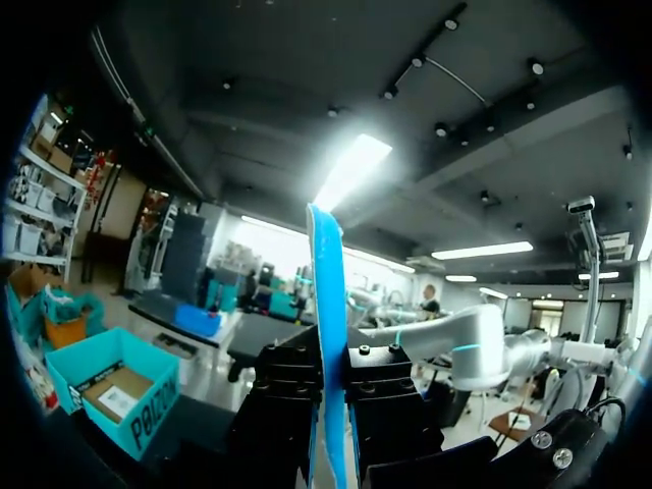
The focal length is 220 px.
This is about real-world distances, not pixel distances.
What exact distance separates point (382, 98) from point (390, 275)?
4.333 metres

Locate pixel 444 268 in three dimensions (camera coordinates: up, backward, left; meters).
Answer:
(-0.474, -5.215, -3.015)

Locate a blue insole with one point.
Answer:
(328, 307)

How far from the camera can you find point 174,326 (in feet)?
3.651

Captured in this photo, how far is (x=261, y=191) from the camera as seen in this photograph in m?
4.611

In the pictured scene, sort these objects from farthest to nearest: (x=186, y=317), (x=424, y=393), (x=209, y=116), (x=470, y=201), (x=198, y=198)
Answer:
(x=198, y=198), (x=470, y=201), (x=209, y=116), (x=424, y=393), (x=186, y=317)

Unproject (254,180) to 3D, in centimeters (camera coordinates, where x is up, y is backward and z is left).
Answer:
(149.3, -422.8, 166.4)

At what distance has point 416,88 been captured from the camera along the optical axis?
1482 millimetres

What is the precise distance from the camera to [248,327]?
170.4 centimetres

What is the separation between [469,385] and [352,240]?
4834mm

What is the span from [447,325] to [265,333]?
1637 mm

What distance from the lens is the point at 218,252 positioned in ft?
15.244

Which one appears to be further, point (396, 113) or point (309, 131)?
point (309, 131)

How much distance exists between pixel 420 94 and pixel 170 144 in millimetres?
3796

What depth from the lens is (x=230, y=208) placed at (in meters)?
4.782

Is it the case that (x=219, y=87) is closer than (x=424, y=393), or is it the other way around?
(x=424, y=393)

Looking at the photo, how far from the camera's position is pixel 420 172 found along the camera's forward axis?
8.070 feet

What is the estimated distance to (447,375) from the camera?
167.3 centimetres
